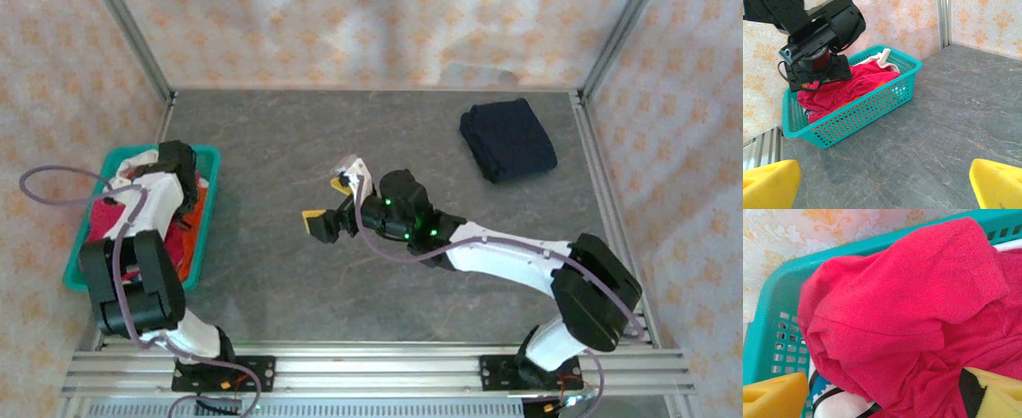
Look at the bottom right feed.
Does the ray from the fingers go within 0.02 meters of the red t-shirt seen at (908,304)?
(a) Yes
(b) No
b

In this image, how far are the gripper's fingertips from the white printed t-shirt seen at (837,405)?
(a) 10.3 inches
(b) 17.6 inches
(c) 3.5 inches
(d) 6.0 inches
c

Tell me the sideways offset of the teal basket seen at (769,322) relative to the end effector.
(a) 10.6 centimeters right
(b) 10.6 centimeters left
b

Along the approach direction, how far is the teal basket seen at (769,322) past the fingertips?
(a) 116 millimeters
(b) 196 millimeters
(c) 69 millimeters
c

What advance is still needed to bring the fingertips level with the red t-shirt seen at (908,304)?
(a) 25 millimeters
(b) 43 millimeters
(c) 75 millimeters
b

